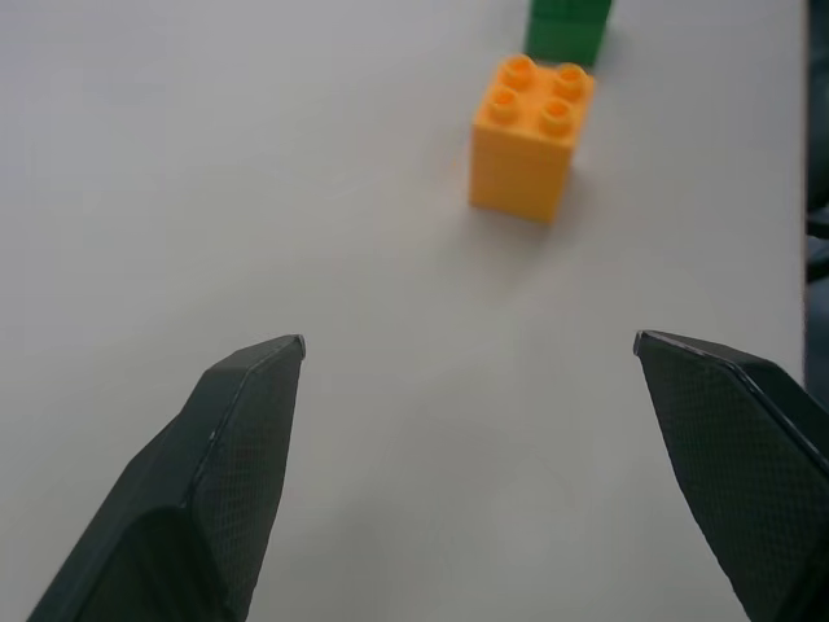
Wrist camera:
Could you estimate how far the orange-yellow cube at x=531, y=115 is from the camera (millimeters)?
about 158mm
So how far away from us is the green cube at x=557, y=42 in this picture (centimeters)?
about 21.0cm
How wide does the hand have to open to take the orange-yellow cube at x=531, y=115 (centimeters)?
about 3.1cm
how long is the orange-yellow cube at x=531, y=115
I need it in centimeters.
about 4.8cm
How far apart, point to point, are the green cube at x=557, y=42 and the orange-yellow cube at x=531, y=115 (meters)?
about 0.077m
